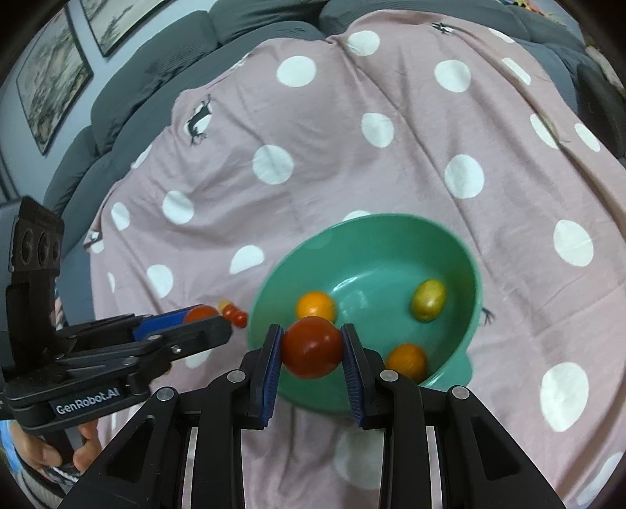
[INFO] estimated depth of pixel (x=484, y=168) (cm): 26.5
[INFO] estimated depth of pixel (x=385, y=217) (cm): 24.9
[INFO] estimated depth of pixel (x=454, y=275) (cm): 19.7
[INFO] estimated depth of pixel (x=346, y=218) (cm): 40.9
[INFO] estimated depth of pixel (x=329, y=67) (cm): 31.1
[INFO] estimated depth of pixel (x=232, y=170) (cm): 37.6
